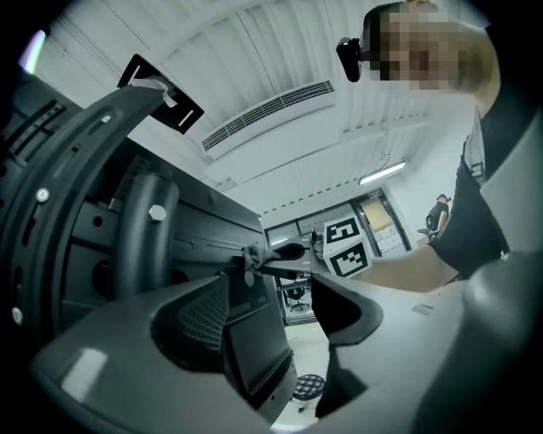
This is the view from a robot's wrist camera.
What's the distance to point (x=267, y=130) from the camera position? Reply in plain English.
Depth: 115.4 cm.
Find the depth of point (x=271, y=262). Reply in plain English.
That's 22.6 cm.
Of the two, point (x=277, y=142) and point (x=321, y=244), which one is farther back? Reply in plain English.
Point (x=277, y=142).
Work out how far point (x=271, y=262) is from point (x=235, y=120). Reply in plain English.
130.5 cm
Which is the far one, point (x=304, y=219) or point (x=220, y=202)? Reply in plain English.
The more distant is point (x=304, y=219).
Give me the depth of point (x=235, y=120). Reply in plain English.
Maybe 102.8 cm.
